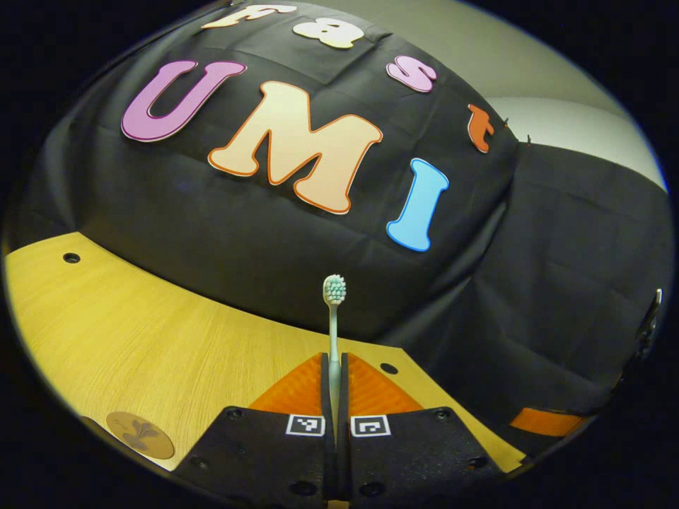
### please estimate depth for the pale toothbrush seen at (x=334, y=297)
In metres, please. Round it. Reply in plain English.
It's roughly 0.15 meters from the lens.

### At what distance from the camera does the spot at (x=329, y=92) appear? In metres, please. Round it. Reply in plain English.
0.44 meters.

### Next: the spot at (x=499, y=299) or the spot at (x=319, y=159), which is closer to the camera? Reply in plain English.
It's the spot at (x=319, y=159).

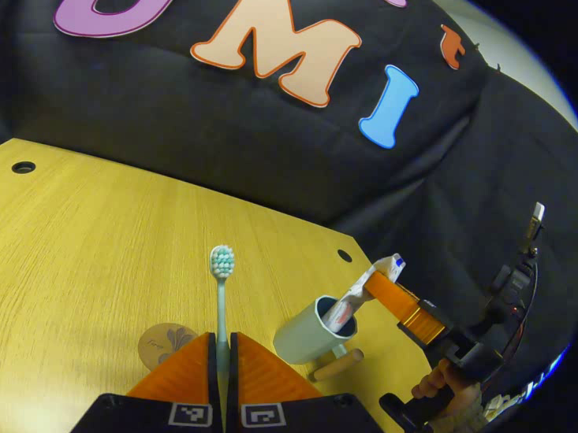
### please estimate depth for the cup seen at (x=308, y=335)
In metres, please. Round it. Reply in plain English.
It's roughly 0.28 meters from the lens.

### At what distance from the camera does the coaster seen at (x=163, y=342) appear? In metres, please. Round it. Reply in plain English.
0.22 meters.

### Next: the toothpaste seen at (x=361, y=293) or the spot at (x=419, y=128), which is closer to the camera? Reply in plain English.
It's the toothpaste seen at (x=361, y=293).

